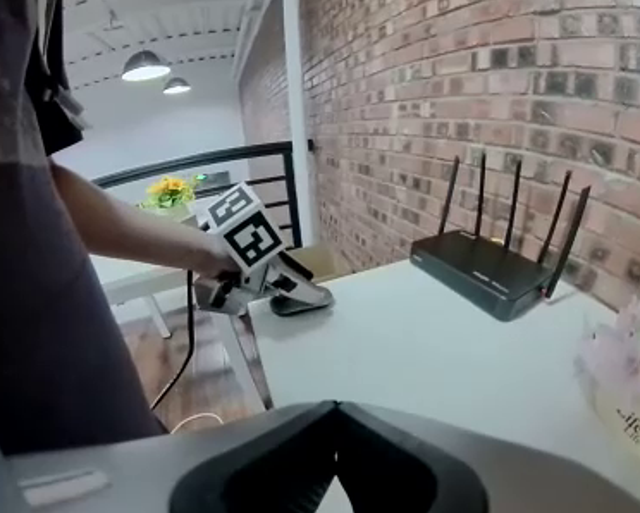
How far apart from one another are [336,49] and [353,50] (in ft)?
0.614

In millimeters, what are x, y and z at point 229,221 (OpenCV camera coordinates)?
(-100, -39, 281)

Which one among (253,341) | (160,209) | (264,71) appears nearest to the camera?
(160,209)

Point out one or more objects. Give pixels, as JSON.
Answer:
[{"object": "mouse", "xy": [296, 298]}]

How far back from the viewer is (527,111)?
419mm

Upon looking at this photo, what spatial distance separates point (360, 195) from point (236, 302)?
1007 millimetres

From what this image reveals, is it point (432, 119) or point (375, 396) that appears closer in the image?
point (375, 396)

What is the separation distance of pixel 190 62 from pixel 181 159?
3.786 meters

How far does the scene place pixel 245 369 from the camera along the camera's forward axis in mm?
862

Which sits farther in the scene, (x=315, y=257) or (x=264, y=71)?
(x=264, y=71)

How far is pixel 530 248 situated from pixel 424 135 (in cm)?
47.0

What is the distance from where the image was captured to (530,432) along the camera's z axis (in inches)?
7.47

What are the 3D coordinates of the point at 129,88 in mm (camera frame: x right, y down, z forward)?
(-3183, -2812, 3459)

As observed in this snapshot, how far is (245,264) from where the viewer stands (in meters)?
0.300

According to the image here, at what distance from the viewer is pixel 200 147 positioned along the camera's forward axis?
428.8 cm

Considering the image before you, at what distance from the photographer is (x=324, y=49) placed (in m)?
1.221

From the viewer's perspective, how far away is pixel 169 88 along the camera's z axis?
3.716m

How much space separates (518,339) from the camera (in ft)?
1.012
